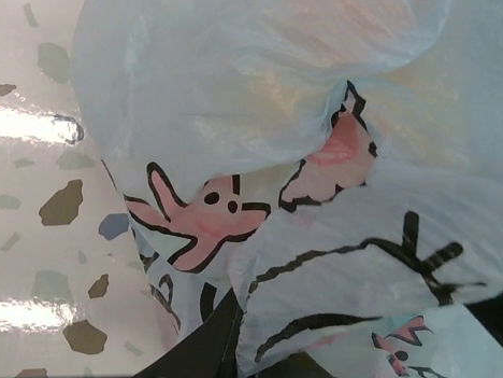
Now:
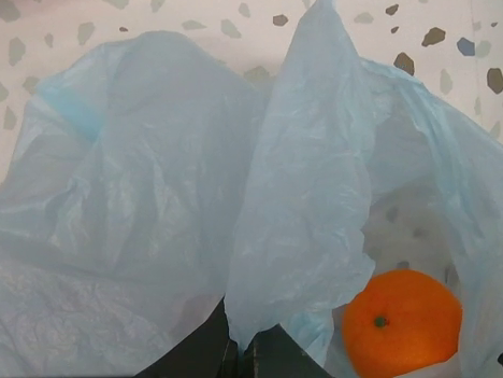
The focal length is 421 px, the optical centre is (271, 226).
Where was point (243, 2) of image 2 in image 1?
out of view
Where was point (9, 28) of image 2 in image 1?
out of view
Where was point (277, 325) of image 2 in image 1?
on the gripper
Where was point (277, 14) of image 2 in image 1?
out of view
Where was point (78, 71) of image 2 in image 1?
out of view
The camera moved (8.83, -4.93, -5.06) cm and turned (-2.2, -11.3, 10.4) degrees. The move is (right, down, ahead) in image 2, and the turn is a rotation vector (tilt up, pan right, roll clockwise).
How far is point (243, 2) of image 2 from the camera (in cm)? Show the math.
Same point in image 1: out of view, so can't triangulate
Depth by eye ≈ 27.6 cm
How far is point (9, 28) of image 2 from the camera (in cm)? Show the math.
Same point in image 1: out of view, so can't triangulate
Depth by eye ≈ 25.7 cm
